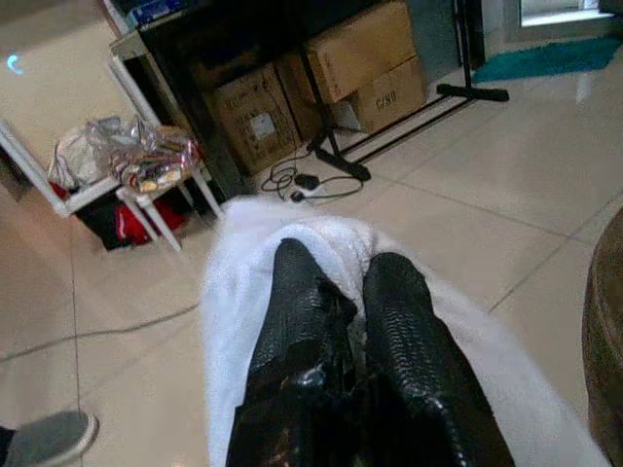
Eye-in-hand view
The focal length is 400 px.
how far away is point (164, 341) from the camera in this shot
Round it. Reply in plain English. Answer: From the viewpoint of this photo, point (164, 341) is 1.03 m away.
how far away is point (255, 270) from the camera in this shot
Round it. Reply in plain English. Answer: From the viewpoint of this photo, point (255, 270) is 0.10 m away.
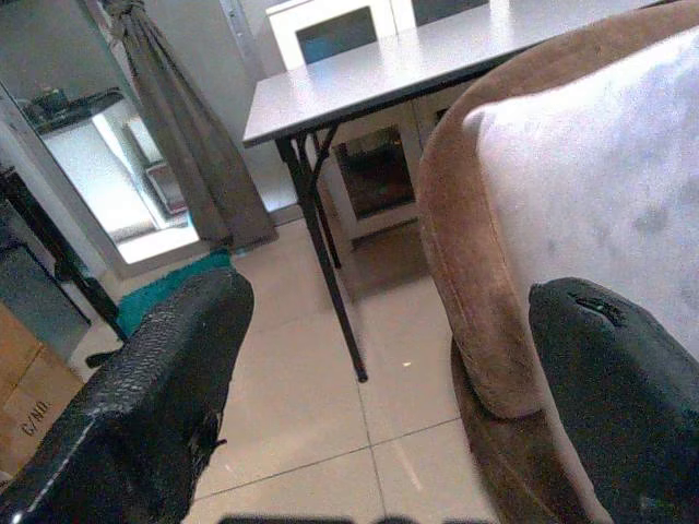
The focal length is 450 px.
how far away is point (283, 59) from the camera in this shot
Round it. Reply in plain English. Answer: From the viewpoint of this photo, point (283, 59) is 1.27 m away.
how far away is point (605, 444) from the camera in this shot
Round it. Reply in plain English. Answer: From the viewpoint of this photo, point (605, 444) is 0.07 m away.
